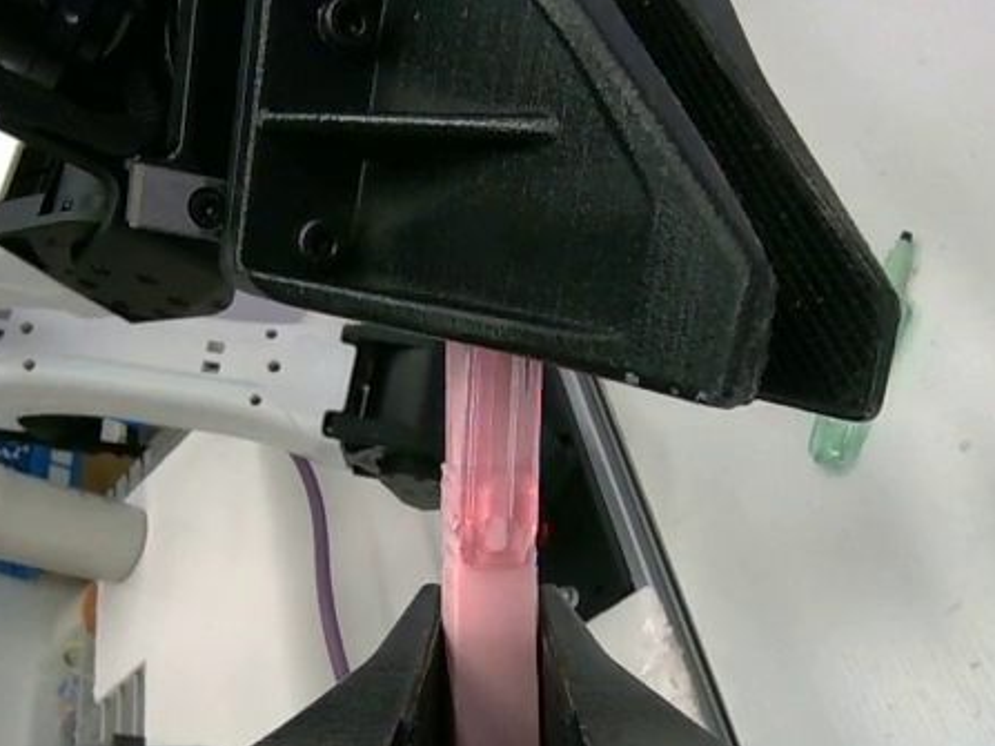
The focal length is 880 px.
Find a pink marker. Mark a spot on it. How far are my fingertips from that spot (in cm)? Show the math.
Where the fingertips would meet: pixel (494, 580), depth ≈ 14.9 cm
Pink marker: pixel (495, 464), depth ≈ 11.6 cm
Ahead = object depth − fingertip depth = 11.6 − 14.9 = -3.3 cm
Right of the fingertips ≈ 0.0 cm
Down from the fingertips ≈ -1.9 cm
Total distance = √(ahead² + right² + down²) = √((-3.3)² + 0.0² + (-1.9)²) = 3.8 cm
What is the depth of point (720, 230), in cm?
8.6
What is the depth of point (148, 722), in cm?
76.2
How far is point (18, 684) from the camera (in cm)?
234.1
